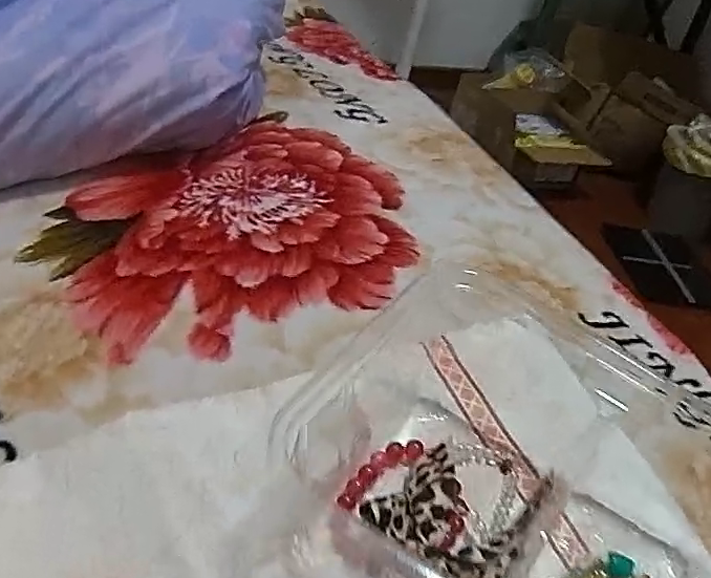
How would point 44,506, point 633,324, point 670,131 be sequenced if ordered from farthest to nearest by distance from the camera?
1. point 670,131
2. point 633,324
3. point 44,506

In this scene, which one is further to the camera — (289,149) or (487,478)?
(289,149)

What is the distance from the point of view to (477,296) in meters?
0.432

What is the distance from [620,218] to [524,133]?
30.7 cm

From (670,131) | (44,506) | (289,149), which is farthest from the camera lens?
(670,131)

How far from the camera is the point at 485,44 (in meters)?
1.774

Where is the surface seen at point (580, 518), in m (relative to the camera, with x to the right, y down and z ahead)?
(0.114, 0.114, 0.298)

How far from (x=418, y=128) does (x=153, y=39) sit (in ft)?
1.024

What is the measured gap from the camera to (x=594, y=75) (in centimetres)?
156.7

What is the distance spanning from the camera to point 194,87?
0.464 meters

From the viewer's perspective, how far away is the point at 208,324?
1.219 feet

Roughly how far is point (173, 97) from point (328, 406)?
27.5cm

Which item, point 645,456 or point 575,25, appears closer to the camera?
point 645,456

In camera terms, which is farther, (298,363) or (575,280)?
(575,280)

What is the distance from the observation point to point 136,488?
10.87 inches

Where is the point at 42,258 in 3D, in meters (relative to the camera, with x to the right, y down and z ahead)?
(-0.213, -0.030, 0.405)

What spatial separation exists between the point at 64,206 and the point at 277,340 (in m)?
0.219

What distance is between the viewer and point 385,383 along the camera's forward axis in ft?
1.143

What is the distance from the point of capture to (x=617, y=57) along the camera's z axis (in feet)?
5.193

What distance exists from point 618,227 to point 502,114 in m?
0.373

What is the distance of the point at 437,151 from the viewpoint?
640 mm

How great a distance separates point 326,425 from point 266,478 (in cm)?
4.4

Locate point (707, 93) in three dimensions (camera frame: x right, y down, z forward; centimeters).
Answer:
(104.0, -66.1, 172.6)
